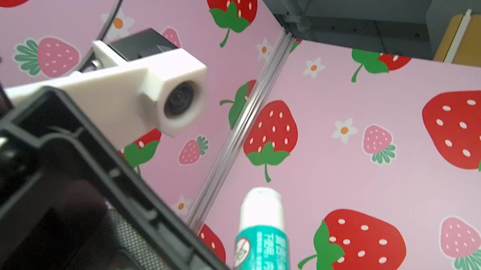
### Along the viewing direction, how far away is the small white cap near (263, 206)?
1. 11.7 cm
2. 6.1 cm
1

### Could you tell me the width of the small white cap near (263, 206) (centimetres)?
1.6 cm.

